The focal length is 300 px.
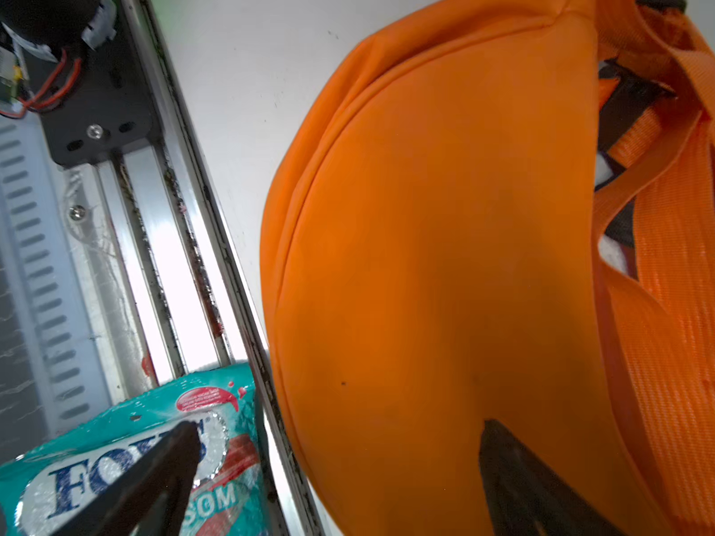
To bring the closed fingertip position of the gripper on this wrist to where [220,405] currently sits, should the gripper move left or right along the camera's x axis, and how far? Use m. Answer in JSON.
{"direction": "left", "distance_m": 0.075}

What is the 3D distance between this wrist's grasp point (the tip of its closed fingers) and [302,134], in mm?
112

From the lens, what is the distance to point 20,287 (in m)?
0.183

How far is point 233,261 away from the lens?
8.08 inches

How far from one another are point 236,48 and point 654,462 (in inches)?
14.94

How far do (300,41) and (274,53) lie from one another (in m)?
0.021

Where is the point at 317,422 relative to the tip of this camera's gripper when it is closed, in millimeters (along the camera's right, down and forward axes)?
(-12, 13, 35)

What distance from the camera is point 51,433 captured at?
17.6 cm

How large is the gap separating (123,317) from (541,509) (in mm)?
227

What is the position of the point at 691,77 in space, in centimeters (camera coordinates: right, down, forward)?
(17.0, -9.1, 16.3)

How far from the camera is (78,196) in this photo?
0.628ft

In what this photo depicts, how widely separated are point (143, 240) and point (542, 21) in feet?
0.866

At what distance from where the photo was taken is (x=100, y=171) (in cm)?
19.6

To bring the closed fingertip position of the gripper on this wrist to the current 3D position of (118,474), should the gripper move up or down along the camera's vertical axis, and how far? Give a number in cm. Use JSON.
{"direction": "down", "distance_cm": 5.0}

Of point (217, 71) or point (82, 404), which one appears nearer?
point (82, 404)

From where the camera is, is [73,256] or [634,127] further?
[634,127]

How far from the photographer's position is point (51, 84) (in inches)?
7.46

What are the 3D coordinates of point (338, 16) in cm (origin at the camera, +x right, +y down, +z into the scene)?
(-1.5, -17.8, 22.5)

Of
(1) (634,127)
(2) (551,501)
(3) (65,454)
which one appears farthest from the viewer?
(1) (634,127)

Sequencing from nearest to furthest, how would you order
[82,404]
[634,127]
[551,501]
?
[551,501] → [82,404] → [634,127]

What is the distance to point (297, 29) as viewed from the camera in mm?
222

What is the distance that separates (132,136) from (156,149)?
15 mm

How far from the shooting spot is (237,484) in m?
0.161

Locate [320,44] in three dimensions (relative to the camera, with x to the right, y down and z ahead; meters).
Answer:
(-0.028, -0.156, 0.222)

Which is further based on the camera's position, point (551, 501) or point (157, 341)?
point (157, 341)

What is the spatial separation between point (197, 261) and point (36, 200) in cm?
11.5

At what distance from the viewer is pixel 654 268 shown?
0.198 metres
